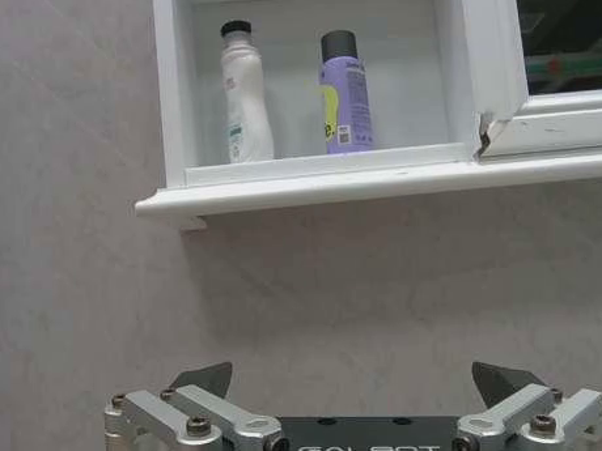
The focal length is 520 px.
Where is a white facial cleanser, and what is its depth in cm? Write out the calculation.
Position in the image: (246, 97)
Edge pixels: (226, 92), (263, 89)
Size in the image = sqrt((263 - 226)**2 + (92 - 89)**2) = 37 px
Real size ~ 3.6 cm
Depth = focal length * real size / size in the image = 520 * 3.6 / 37 = 50.6 cm
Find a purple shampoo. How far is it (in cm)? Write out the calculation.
Position in the image: (344, 94)
Edge pixels: (339, 30), (350, 152)
Size in the image = sqrt((350 - 339)**2 + (152 - 30)**2) = 122 px
Real size ~ 11.9 cm
Depth = focal length * real size / size in the image = 520 * 11.9 / 122 = 50.7 cm
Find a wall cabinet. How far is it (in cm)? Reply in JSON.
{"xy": [299, 187], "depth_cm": 43.5}
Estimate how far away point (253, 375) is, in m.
0.545
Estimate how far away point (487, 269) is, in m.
0.550
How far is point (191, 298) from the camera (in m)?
0.551
